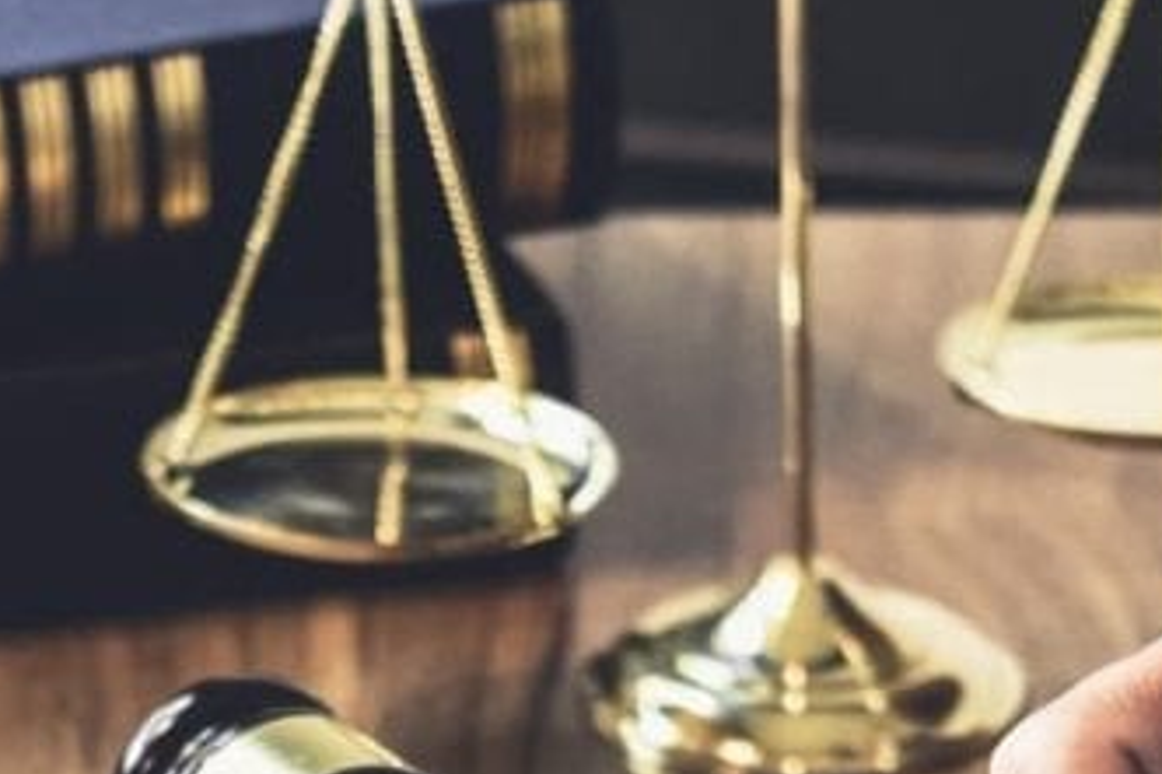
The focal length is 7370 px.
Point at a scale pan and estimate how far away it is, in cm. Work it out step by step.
Position in the image: (383, 467)
Opposite edges: (141, 467), (614, 471)
Apparent size = √((614 - 141)² + (471 - 467)²) = 473 px
Actual size ≈ 7.6 cm
Distance = focal length × actual size / apparent size = 7370 × 7.6 / 473 = 118.4 cm
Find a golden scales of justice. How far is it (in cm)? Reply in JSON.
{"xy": [1013, 344], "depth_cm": 121.3}
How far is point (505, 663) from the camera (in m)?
1.227
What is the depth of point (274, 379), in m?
1.237
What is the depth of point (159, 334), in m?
1.233
